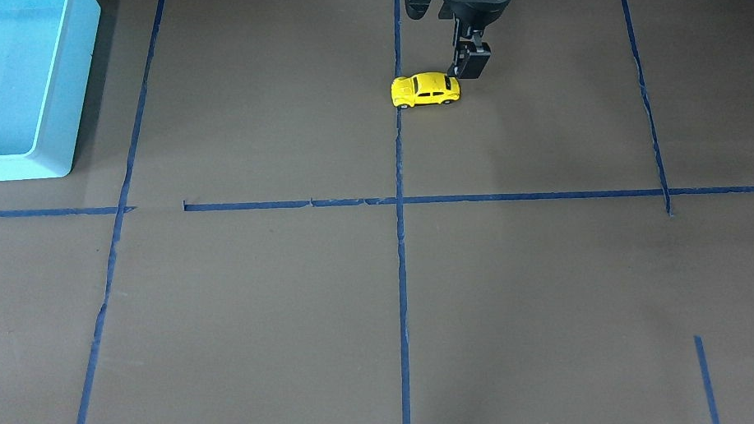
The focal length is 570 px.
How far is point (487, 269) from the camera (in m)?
0.797
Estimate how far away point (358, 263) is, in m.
0.791
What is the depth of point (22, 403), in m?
0.707
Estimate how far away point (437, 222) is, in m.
0.819
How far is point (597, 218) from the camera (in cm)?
83.8
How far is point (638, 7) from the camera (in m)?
1.001
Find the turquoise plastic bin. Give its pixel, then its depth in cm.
(3, 55), 89.6 cm
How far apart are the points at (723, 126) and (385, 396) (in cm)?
65.6
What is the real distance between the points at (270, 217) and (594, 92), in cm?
53.9
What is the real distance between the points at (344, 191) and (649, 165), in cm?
46.9
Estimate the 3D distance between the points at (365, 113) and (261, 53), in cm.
20.5
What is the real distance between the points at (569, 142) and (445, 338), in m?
0.350
